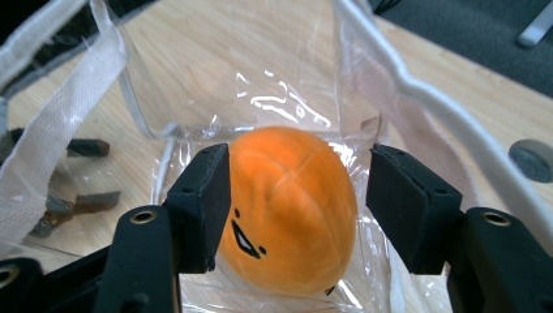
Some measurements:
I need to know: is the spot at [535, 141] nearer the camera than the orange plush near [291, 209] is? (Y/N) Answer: N
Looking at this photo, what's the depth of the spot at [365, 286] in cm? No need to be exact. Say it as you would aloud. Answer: twenty-five centimetres
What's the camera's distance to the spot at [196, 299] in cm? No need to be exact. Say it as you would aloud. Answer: twenty-six centimetres
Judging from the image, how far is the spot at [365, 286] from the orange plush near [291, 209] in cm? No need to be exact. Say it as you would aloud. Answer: fifteen centimetres
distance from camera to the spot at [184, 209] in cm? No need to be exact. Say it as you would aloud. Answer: seven centimetres
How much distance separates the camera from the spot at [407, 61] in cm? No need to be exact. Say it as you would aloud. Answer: thirty-six centimetres
